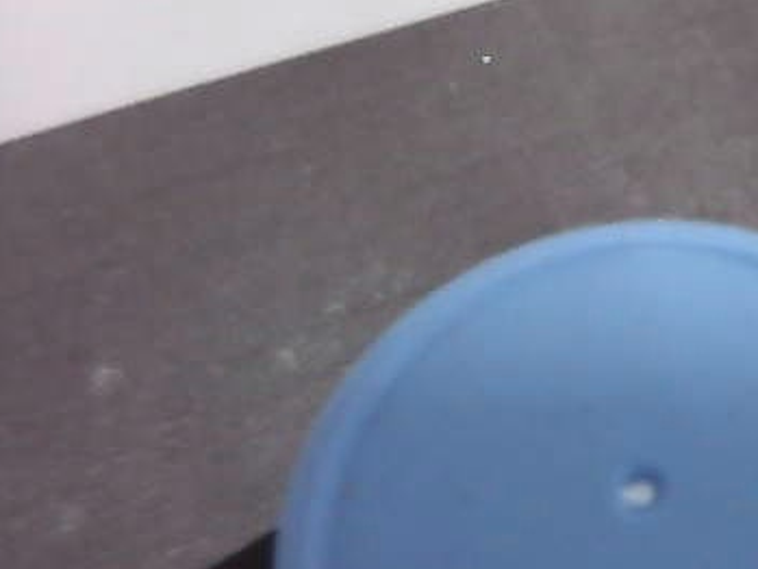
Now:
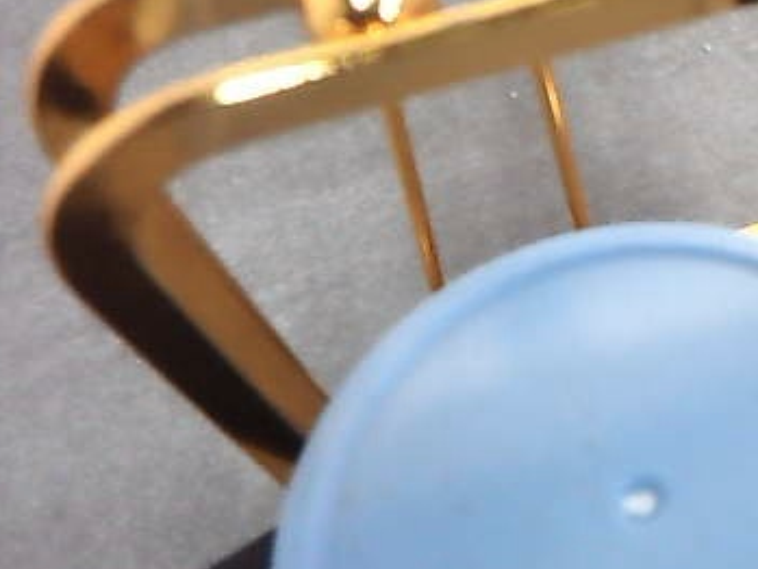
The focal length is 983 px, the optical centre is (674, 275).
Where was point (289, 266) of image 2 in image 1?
hidden
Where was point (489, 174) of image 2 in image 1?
hidden
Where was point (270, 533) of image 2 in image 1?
on the gripper
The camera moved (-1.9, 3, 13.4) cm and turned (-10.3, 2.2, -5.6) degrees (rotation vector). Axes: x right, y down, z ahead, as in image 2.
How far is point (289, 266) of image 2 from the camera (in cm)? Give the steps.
Same point in image 1: hidden, so can't triangulate
Depth ≈ 25.9 cm
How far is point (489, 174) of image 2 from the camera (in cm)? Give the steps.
Same point in image 1: hidden, so can't triangulate
Depth ≈ 27.5 cm
